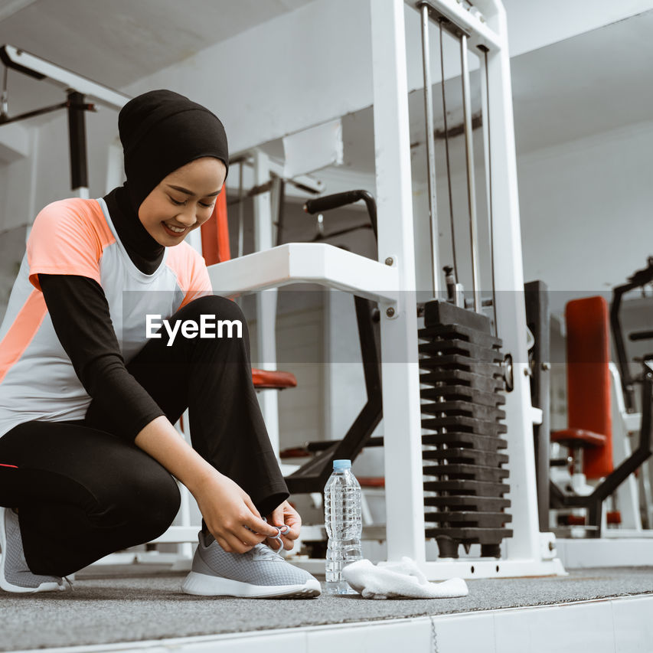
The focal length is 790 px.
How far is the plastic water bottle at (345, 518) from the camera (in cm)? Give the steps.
Edges: (343, 459), (342, 594)
Physical span ≈ 29.0 cm
Span in the image = √((343 - 342)² + (594 - 459)²) = 135 px
Depth = focal length · physical span / span in the image = 790 · 29.0 / 135 = 169.7 cm
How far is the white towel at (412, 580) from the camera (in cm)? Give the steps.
Edges: (345, 579), (462, 579)
Physical span ≈ 16.4 cm
Span in the image = 462 - 345 = 117 px
Depth = focal length · physical span / span in the image = 790 · 16.4 / 117 = 110.7 cm
